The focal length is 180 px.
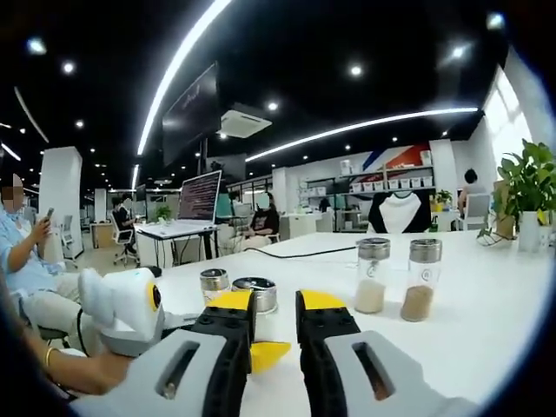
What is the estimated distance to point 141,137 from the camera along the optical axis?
9.290 feet

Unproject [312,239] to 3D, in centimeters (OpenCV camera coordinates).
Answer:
(19.9, 17.5, 100.6)

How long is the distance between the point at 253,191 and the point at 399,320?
5.633 meters

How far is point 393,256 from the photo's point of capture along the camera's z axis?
1.665 feet

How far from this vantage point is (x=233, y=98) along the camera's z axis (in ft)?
8.866

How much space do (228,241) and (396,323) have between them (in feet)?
7.387

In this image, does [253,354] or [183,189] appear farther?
[183,189]

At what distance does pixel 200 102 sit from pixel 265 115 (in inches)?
106.56

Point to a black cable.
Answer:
(301, 255)

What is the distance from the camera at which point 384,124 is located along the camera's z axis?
3.698 m

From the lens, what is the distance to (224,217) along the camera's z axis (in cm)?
190.3

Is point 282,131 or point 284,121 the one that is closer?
point 284,121

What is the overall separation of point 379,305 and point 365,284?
0.162 ft

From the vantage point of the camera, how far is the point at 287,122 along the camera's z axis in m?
3.771

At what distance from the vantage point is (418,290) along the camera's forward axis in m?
0.185

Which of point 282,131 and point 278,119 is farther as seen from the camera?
point 282,131

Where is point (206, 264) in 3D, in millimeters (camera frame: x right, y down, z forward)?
(-247, 198, 590)

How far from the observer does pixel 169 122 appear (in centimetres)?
86.3
